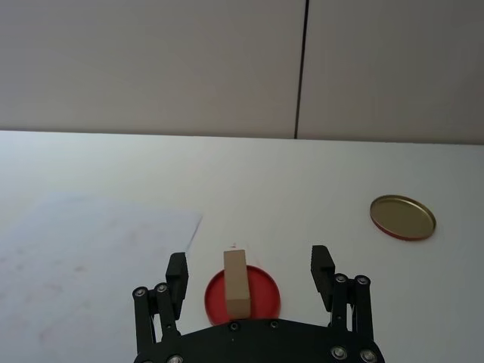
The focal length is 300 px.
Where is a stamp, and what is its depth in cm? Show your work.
Location: (236, 283)
Edge pixels: (224, 285), (248, 282)
Size in pixels = √((248 - 224)² + (285 - 282)²) = 24 px
Real size ≈ 1.9 cm
Distance = focal length · real size / size in pixels = 300 · 1.9 / 24 = 23.8 cm
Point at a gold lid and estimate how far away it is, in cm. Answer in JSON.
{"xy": [402, 216], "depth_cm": 32.6}
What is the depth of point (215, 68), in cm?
41.0
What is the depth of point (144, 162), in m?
0.42
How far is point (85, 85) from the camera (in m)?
0.45
